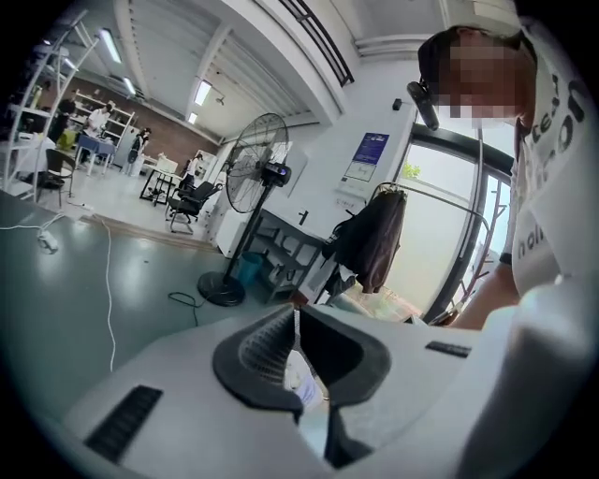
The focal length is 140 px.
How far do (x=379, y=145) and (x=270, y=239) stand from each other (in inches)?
66.35

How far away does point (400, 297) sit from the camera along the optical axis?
1.20 meters

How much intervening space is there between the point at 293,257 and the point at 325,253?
10.94 inches

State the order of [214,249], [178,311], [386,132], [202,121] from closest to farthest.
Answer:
[178,311] → [386,132] → [214,249] → [202,121]

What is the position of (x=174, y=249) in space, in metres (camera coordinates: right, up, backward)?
(-1.211, -0.125, -1.139)

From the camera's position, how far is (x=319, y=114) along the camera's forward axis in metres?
1.69

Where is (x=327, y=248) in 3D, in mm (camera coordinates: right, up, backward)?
(255, -100, -1192)

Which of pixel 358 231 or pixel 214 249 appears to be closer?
pixel 358 231

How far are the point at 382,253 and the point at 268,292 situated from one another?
3.666 feet

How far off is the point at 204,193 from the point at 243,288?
1931mm

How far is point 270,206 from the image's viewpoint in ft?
5.48

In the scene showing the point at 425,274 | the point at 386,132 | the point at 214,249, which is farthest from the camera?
the point at 214,249

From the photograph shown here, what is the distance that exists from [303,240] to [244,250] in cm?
80.9

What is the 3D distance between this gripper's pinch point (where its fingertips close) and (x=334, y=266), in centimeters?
99.5

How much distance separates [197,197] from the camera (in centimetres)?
211.0

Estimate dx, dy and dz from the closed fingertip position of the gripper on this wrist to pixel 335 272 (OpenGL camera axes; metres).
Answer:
(0.309, -0.245, -1.020)

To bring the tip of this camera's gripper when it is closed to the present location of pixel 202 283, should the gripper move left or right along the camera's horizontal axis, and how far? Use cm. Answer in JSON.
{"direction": "left", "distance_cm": 75.2}

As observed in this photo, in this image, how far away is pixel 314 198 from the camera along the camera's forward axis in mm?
1678

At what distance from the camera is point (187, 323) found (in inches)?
24.17

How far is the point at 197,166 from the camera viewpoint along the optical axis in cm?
397.9

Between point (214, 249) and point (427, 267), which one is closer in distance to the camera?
point (427, 267)

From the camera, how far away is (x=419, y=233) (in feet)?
4.00

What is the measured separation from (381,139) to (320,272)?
1.60 meters

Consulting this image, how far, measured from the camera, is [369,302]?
4.570ft

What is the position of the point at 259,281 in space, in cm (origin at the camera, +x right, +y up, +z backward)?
(-40.0, -47.4, -144.3)

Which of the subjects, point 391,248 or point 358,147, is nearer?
point 391,248

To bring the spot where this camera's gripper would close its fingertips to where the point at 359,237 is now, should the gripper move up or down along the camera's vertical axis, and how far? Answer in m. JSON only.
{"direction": "up", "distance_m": 0.050}
